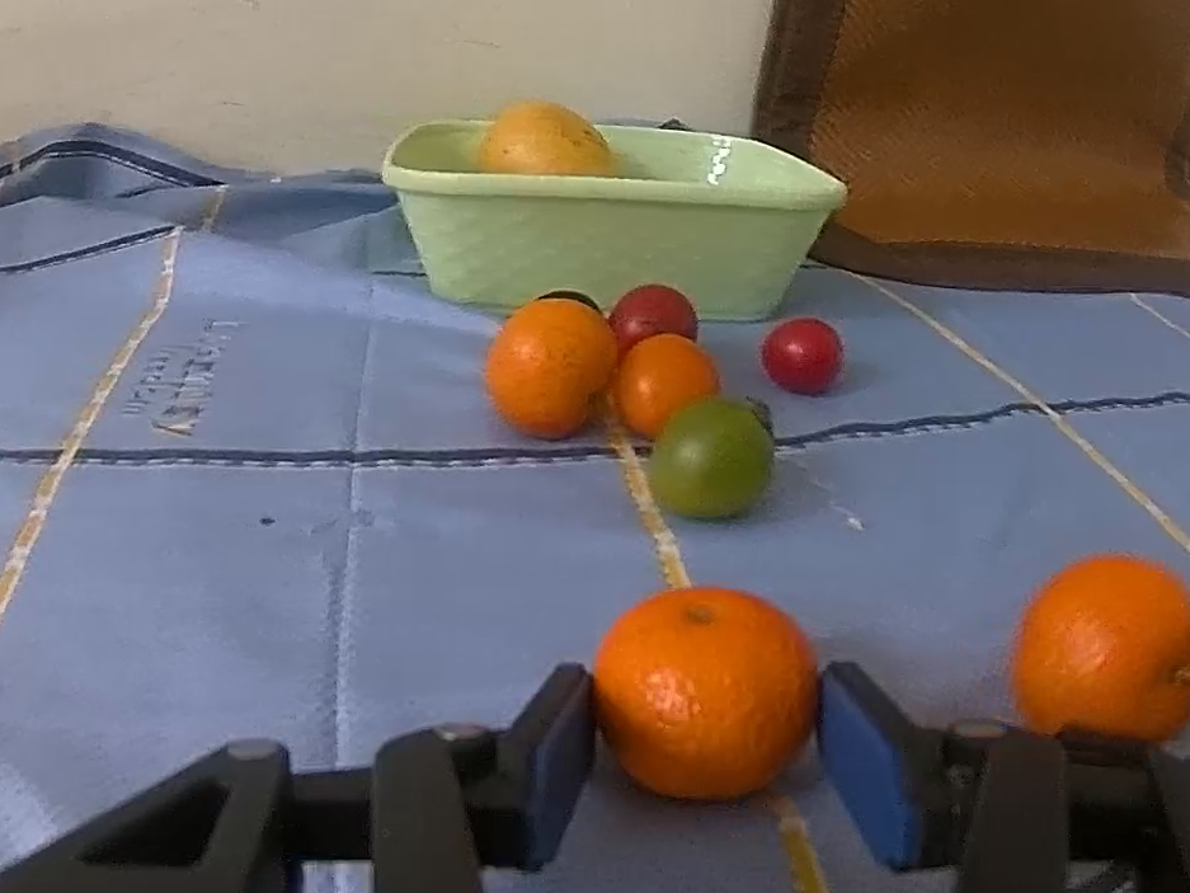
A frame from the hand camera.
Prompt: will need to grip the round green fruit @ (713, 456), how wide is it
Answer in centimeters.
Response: 3cm

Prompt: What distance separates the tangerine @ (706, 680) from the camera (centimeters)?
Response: 15cm

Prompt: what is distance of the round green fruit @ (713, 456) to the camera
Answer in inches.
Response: 9in

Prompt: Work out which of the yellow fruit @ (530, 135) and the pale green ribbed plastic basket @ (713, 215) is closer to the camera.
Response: the pale green ribbed plastic basket

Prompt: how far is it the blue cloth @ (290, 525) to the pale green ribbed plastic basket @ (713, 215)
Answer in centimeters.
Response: 18cm

